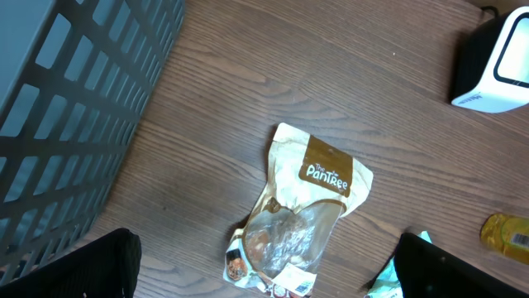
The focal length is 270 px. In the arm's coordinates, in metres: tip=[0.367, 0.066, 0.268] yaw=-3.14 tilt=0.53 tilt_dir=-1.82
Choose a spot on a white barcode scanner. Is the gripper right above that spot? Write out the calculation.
White barcode scanner: pixel (496, 69)
Where the gripper would land: (234, 185)
Gap right in the picture ≈ 0.337 m
Gap up in the picture ≈ 0.156 m
Picture right, in the arm's axes = (cos(yaw), sin(yaw)) = (cos(-3.14), sin(-3.14)) = (-1.000, -0.002)
Picture up, in the arm's axes = (-sin(yaw), cos(yaw)) = (0.002, -1.000)
Move = gap right × picture right + gap up × picture up = 0.337 × (-1.000, -0.002) + 0.156 × (0.002, -1.000) = (-0.337, -0.157) m
Target = tip + move = (0.367, 0.066) + (-0.337, -0.157) = (0.030, -0.091) m
Distance to move = √((-0.337)² + (-0.157)²) = 0.372 m
Lined up (within 0.02 m)? 0.372 ≥ 0.02, so no
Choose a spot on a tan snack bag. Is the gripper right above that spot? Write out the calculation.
Tan snack bag: pixel (307, 208)
Where the gripper would land: (234, 185)
Gap right in the picture ≈ 0.091 m
Gap up in the picture ≈ -0.025 m
Picture right, in the arm's axes = (cos(yaw), sin(yaw)) = (cos(-3.14), sin(-3.14)) = (-1.000, -0.002)
Picture up, in the arm's axes = (-sin(yaw), cos(yaw)) = (0.002, -1.000)
Move = gap right × picture right + gap up × picture up = 0.091 × (-1.000, -0.002) + (-0.025) × (0.002, -1.000) = (-0.091, 0.025) m
Target = tip + move = (0.367, 0.066) + (-0.091, 0.025) = (0.276, 0.091) m
Distance to move = √((-0.091)² + 0.025²) = 0.094 m
Lined up (within 0.02 m)? 0.094 ≥ 0.02, so no
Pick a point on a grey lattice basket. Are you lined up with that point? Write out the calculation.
Grey lattice basket: pixel (75, 108)
Where the gripper would land: (234, 185)
Gap right in the picture ≈ -0.113 m
Gap up in the picture ≈ 0.064 m
Picture right, in the arm's axes = (cos(yaw), sin(yaw)) = (cos(-3.14), sin(-3.14)) = (-1.000, -0.002)
Picture up, in the arm's axes = (-sin(yaw), cos(yaw)) = (0.002, -1.000)
Move = gap right × picture right + gap up × picture up = -0.113 × (-1.000, -0.002) + 0.064 × (0.002, -1.000) = (0.113, -0.064) m
Target = tip + move = (0.367, 0.066) + (0.113, -0.064) = (0.480, 0.002) m
Distance to move = √(0.113² + (-0.064)²) = 0.130 m
Lined up (within 0.02 m)? 0.130 ≥ 0.02, so no
